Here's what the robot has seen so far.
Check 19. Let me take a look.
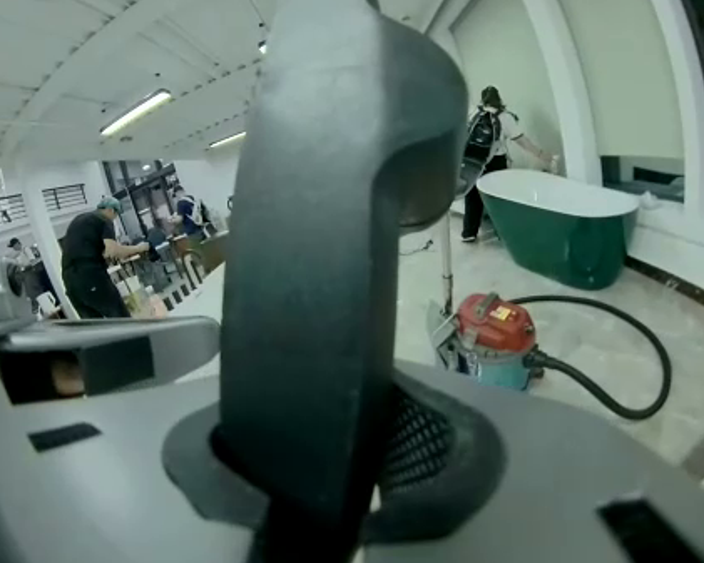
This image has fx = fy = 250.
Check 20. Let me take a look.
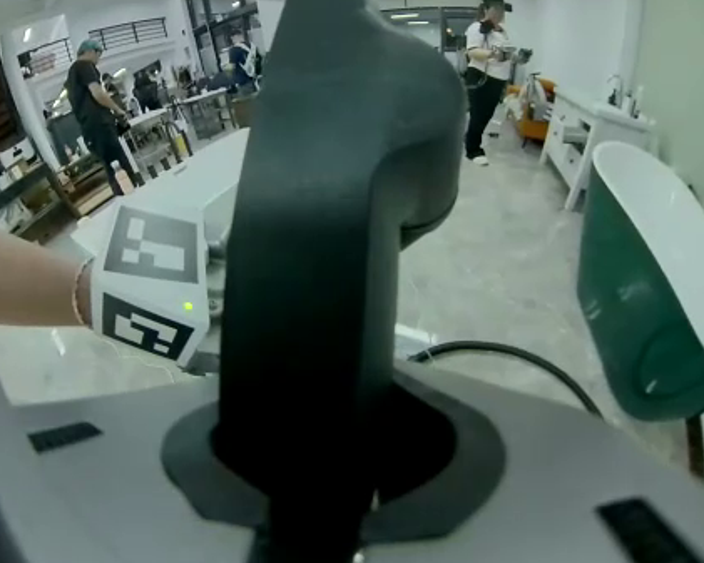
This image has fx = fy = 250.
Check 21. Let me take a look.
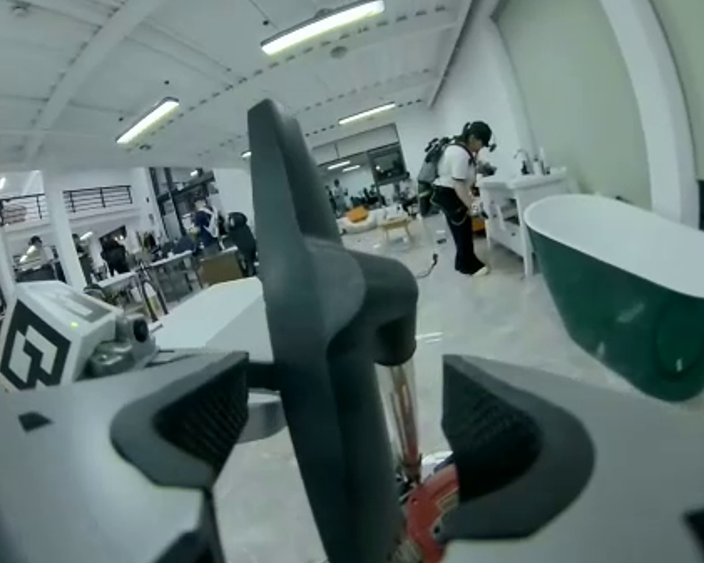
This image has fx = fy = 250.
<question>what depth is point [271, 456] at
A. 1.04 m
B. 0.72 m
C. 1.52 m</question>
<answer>A</answer>
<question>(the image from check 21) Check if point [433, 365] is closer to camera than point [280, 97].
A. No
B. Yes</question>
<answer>B</answer>
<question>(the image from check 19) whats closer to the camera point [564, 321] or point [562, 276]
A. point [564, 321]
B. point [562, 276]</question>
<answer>A</answer>
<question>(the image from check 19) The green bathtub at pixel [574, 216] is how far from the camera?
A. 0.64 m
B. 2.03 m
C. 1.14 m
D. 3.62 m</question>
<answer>C</answer>
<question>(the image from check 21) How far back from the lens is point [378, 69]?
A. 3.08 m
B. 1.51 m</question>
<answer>A</answer>
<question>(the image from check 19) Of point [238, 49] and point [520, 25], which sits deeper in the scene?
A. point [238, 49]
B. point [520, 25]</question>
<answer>A</answer>
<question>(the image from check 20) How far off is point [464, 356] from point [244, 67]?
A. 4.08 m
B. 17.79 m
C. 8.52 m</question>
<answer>A</answer>
